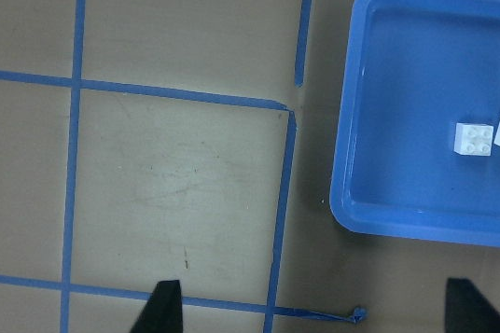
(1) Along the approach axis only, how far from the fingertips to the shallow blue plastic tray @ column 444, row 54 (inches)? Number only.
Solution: 12.5
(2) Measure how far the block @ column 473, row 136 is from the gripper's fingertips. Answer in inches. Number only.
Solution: 13.9
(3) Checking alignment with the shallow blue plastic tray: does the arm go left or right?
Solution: right
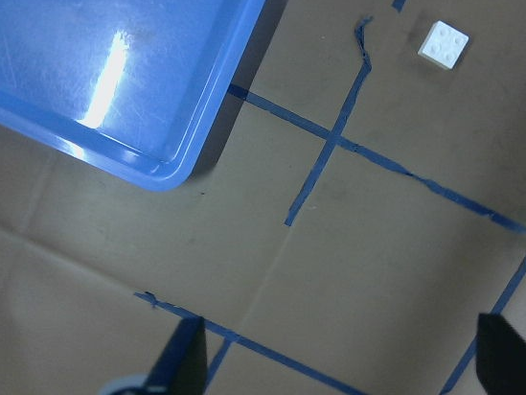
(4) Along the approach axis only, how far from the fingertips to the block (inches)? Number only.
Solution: 10.2
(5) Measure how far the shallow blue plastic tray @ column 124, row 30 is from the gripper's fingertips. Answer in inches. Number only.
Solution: 14.9
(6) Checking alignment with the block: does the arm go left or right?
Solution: right
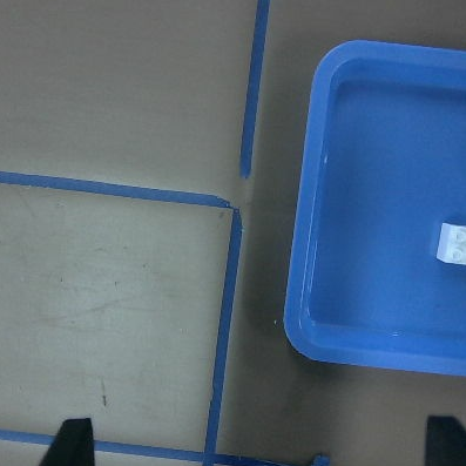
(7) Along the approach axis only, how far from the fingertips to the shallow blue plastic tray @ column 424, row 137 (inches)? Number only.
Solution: 12.6
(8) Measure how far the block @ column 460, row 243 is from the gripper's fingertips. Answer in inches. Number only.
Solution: 14.1
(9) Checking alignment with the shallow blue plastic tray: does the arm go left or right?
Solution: right
